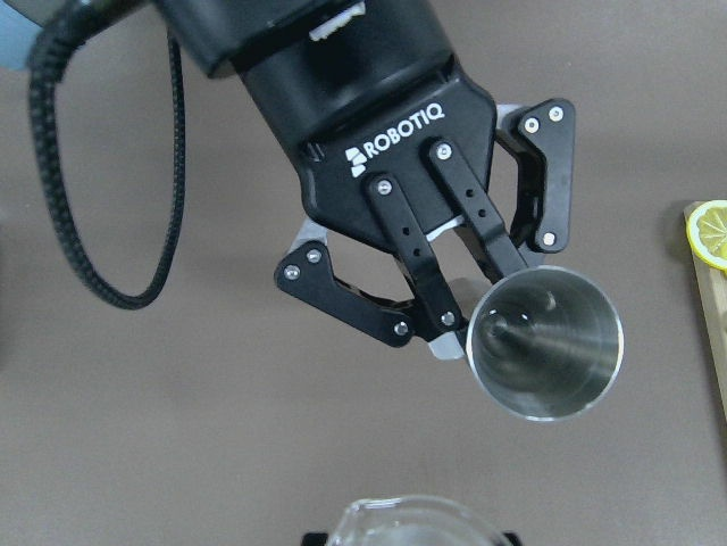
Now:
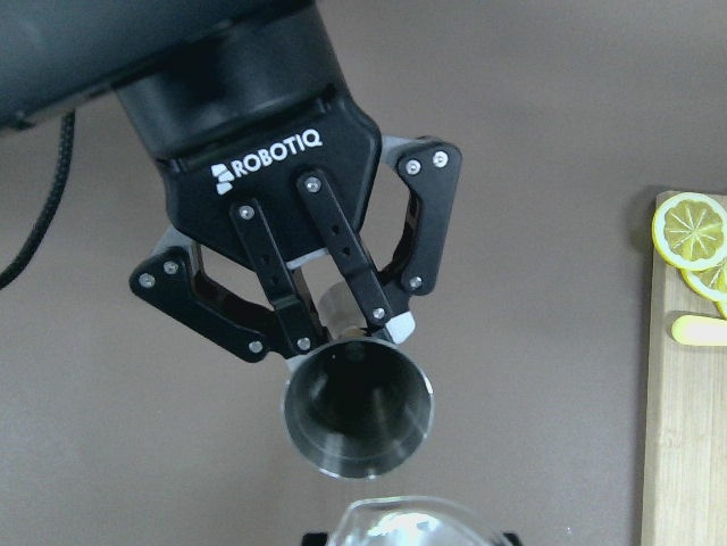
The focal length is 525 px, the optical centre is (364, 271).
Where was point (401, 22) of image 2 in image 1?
hidden
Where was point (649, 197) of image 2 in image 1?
[676, 212]
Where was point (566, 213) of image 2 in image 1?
[602, 234]
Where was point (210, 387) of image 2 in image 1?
[283, 440]
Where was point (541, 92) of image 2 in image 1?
hidden
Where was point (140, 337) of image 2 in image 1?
[210, 397]
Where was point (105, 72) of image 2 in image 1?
moved
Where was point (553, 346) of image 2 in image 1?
hidden
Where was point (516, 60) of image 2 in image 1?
hidden
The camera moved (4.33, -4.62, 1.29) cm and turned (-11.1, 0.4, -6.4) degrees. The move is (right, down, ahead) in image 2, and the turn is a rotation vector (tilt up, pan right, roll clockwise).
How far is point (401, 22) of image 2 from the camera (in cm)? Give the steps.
Match in image 1: hidden, so can't triangulate
Depth: about 41.8 cm
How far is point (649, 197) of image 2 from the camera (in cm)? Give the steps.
Match in image 1: (676, 212)
Lens distortion: small
Corrected for the turn = (676, 212) rotated by (11.1, -0.4, 6.4) degrees = (692, 143)
Parallax in y = 143 - 197 = -54 px
Pixels from centre = 143 - 271 = -128 px
Depth = (focal length * move down - pixels from centre * move ahead) / parallax = (525 * (-4.62) - (-128) * 1.29) / (-54) = (-2425.5 - (-165.12)) / (-54) = -2260.38 / (-54) = 41.9 cm
